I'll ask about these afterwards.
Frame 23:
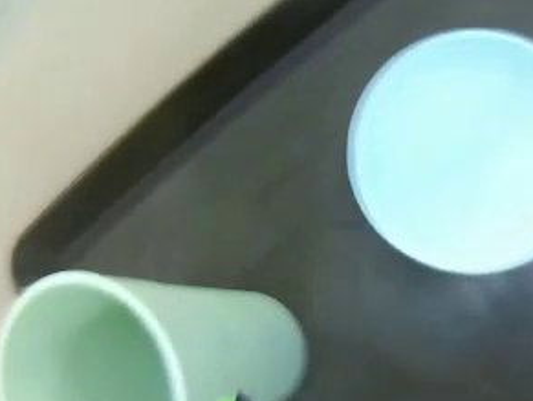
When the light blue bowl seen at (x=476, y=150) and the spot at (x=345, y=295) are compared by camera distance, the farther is the spot at (x=345, y=295).
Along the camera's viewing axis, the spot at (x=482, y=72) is 29.4cm out.
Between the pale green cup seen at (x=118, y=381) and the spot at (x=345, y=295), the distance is 13.1cm.
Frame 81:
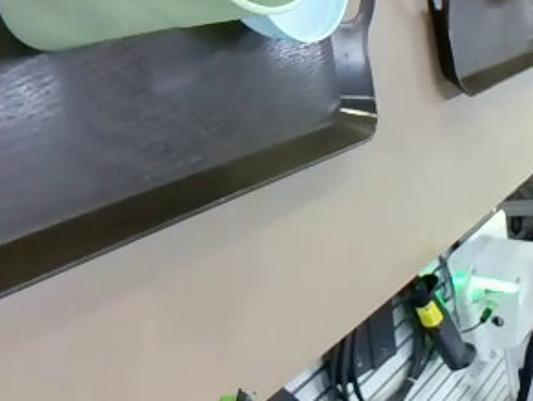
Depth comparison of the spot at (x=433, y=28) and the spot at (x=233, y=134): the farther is the spot at (x=433, y=28).
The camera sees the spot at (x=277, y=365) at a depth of 49.5cm.
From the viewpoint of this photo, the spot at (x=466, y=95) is 69.4cm away.
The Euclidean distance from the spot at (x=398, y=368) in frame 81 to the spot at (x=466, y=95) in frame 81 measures 41.0cm.
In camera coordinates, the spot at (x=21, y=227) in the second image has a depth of 33.7cm.
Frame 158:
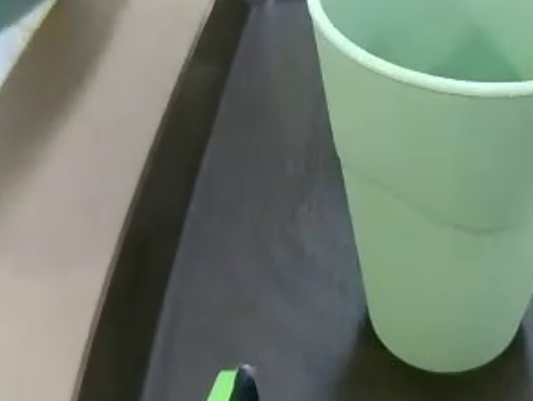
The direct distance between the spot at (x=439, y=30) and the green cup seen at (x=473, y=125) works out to 8.4cm.
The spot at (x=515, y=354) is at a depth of 25.7cm.
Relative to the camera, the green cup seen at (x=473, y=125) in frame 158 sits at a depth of 13.8cm.
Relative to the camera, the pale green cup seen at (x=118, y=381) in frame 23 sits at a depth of 30.7cm.
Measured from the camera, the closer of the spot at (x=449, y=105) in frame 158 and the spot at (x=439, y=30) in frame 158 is the spot at (x=449, y=105) in frame 158.
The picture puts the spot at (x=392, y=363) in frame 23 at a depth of 34.7cm.
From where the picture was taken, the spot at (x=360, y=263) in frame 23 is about 35.9cm away.
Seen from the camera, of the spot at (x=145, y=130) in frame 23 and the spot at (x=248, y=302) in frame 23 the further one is the spot at (x=145, y=130) in frame 23.
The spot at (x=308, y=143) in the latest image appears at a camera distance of 35.7cm.
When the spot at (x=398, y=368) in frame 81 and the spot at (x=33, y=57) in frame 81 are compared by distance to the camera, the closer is the spot at (x=33, y=57) in frame 81.
